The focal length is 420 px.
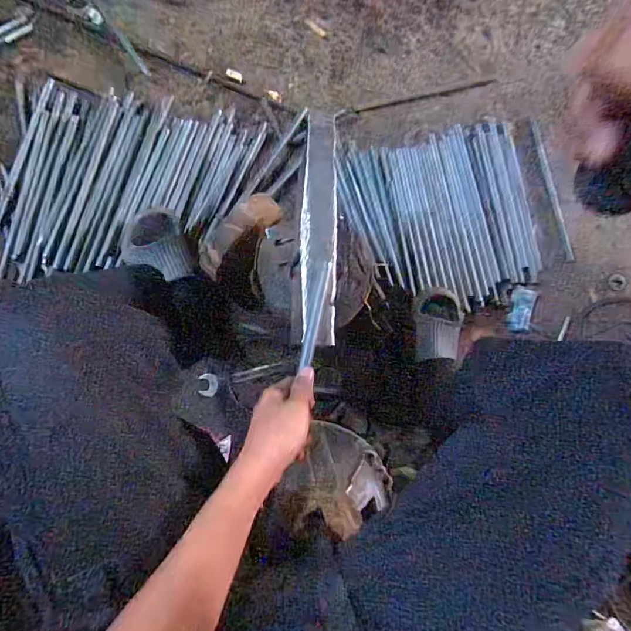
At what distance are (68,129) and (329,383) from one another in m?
0.724

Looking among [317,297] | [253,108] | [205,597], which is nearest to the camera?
[205,597]

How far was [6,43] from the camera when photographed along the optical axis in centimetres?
85.3

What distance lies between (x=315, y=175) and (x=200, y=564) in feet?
1.429

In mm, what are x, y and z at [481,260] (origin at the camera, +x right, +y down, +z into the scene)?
(346, -115, 876)

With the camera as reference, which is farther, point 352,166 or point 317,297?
point 352,166

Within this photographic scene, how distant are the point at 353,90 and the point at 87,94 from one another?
0.551 metres

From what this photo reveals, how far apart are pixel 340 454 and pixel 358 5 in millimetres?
976

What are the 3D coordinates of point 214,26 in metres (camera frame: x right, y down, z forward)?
(-0.216, -0.622, 0.900)

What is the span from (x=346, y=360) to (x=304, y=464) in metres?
0.224

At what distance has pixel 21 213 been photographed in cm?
81.0

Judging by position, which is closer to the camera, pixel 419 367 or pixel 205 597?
pixel 205 597

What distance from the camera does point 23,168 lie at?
2.693 feet

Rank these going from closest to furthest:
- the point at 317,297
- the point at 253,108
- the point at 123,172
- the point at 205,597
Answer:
the point at 205,597
the point at 317,297
the point at 123,172
the point at 253,108

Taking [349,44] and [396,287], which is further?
[349,44]

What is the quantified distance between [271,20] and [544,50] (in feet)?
1.936

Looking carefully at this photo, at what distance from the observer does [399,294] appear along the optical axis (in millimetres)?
816

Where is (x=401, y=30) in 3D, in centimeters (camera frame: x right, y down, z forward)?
(19.7, -65.0, 95.4)

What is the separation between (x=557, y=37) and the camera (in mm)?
865

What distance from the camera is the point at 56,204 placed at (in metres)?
0.804

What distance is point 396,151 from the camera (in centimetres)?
85.6

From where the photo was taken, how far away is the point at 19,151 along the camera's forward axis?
0.824 m

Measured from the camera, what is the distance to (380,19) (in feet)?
3.124
